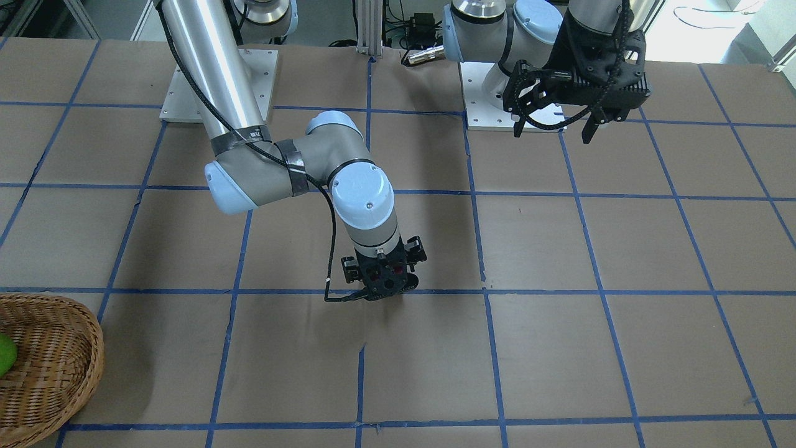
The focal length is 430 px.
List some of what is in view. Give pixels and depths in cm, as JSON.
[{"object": "green apple", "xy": [9, 351], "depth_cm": 71.7}, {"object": "aluminium frame post", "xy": [370, 12], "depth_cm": 109.0}]
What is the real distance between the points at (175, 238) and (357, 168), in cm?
54.3
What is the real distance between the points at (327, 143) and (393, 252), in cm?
19.0
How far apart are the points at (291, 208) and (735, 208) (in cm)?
100.7
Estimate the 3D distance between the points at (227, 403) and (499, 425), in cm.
46.5
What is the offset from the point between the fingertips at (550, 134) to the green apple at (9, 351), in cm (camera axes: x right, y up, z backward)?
-85.0, -33.0, -13.2
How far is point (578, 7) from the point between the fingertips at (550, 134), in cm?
18.9
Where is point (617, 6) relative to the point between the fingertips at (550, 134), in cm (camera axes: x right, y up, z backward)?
-0.2, 7.8, 18.6
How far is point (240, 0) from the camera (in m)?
0.89
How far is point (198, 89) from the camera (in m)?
0.55
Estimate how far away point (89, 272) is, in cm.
84.7
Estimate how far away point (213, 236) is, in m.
0.90
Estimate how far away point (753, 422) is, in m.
0.77
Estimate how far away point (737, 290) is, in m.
0.90
